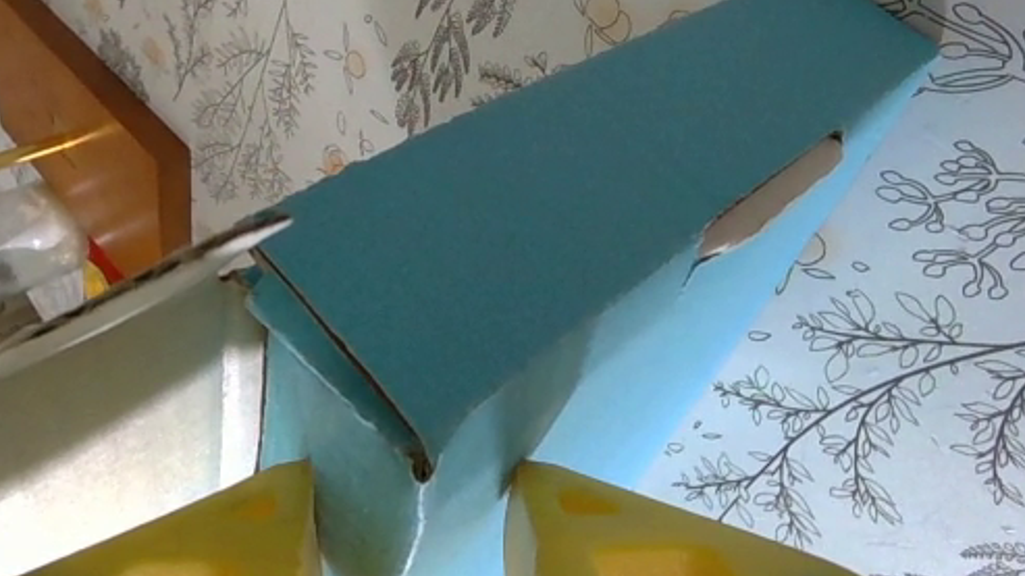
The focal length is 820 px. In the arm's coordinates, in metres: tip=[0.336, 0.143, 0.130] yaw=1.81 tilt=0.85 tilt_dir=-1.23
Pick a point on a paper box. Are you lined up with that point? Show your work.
Paper box: pixel (531, 281)
Spot straight below the gripper: (529, 426)
Error right in the image: about 0.002 m
Error up in the image: about 0.026 m
Image right, in the arm's axes = (cos(yaw), sin(yaw)) = (cos(1.81), sin(1.81)) = (-0.237, 0.972)
Image up, in the arm's axes = (-sin(yaw), cos(yaw)) = (-0.972, -0.237)
Move = error right * image right + error up * image up = 0.002 * (-0.237, 0.972) + 0.026 * (-0.972, -0.237) = (-0.026, -0.004) m
Target = tip + move = (0.336, 0.143) + (-0.026, -0.004) = (0.310, 0.139) m
Length of the move = sqrt((-0.026)^2 + (-0.004)^2) = 0.026 m
Lined up (within 0.02 m)? 0.026 >= 0.02, so no
